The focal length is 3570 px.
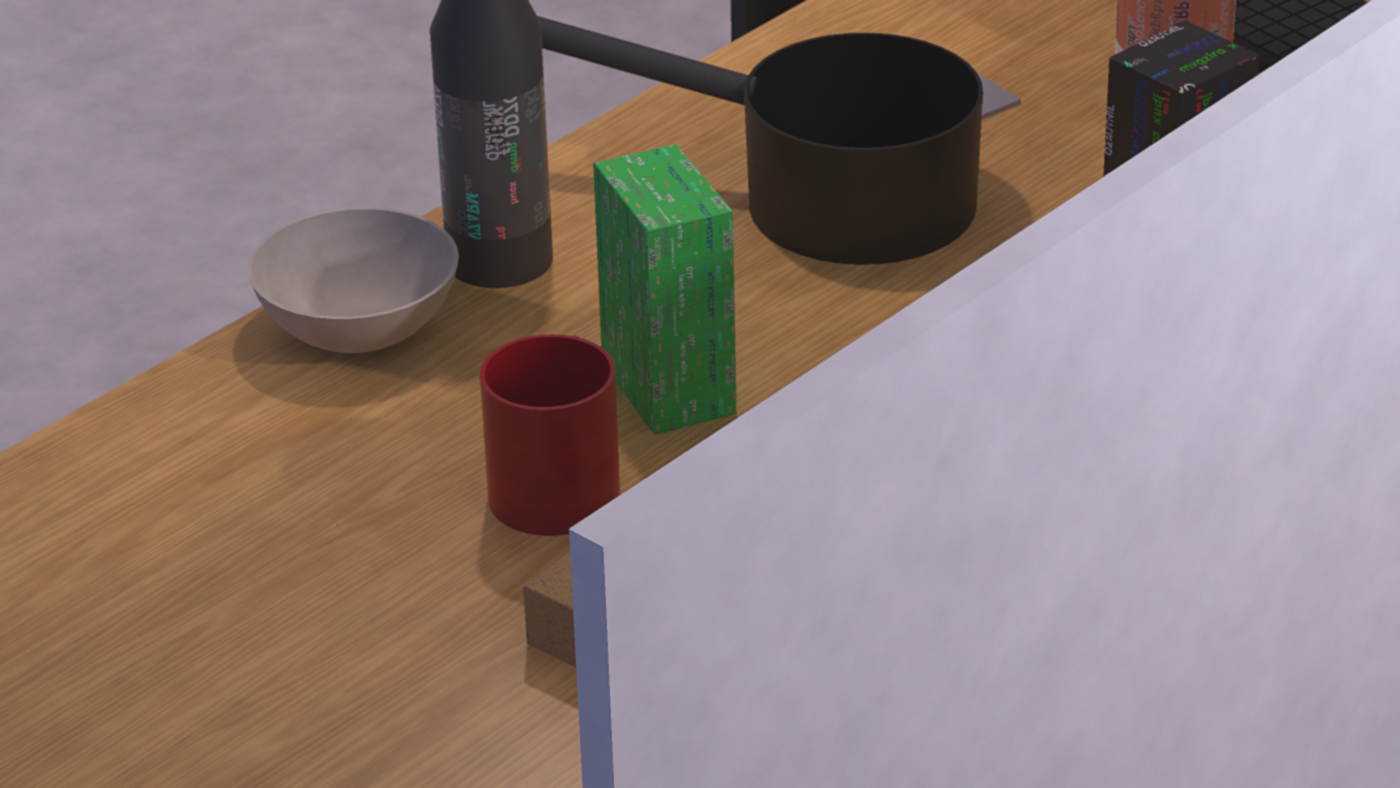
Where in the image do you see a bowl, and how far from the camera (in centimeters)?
[354,276], 249.7 centimeters

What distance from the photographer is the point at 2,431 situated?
3640 mm

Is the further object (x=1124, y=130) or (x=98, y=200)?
(x=98, y=200)

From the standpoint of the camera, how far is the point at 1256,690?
205.6cm

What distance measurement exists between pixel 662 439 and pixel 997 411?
25.71 inches

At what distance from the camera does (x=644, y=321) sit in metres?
2.310

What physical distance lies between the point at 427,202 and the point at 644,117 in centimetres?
132.5

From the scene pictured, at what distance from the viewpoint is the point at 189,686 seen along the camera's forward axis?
2.142 m

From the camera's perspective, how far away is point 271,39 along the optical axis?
4320mm

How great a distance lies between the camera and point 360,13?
4.370 meters

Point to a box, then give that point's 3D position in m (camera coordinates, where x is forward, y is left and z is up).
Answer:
(666, 287), at (2.290, 0.021, 0.068)

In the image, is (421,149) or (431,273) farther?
(421,149)

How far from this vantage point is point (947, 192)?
2.510 m

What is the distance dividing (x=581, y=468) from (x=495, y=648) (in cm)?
13.8

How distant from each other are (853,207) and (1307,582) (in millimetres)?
554

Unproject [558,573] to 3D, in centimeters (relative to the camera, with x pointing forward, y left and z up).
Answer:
(215.2, 8.5, -10.8)

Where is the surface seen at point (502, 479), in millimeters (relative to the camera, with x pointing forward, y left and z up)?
(2251, 124, -54)

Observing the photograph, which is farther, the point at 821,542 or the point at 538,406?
the point at 538,406

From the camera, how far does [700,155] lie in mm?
2649
